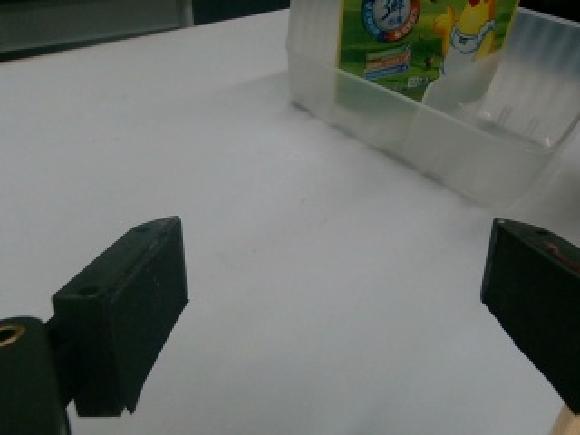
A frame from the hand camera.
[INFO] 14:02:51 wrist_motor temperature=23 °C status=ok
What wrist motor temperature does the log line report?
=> 23 °C
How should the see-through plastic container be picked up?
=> Gently by its rim, keeping it level.
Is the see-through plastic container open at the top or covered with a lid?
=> It is open at the top, with no lid on it.
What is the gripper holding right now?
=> The gripper isn't holding anything.
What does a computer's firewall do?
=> It filters network traffic to block unwanted connections.
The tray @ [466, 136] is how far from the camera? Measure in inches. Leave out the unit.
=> 9.8
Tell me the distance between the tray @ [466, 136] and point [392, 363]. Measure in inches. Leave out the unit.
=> 6.0
